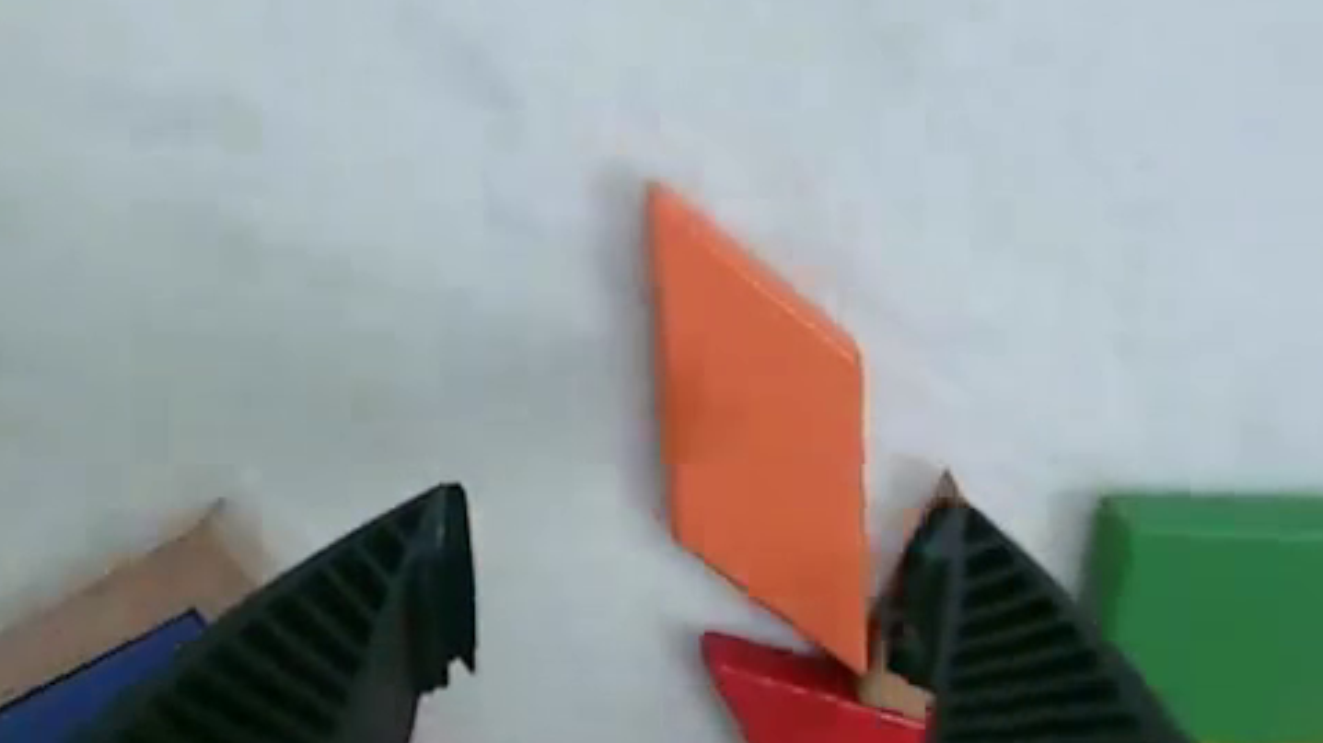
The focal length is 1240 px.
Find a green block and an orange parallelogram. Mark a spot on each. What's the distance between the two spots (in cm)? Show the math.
Green block: pixel (1241, 600), depth ~ 16.1 cm
Orange parallelogram: pixel (758, 374), depth ~ 15.9 cm
Offset across the image ~ 6.9 cm
Depth offset = 16.1 - 15.9 = 0.2 cm
Distance = sqrt(offset across the image**2 + depth offset**2) = sqrt(6.9**2 + 0.2**2) = 6.9 cm
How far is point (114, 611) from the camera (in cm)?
18.0
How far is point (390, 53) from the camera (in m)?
0.15
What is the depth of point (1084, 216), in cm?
15.6
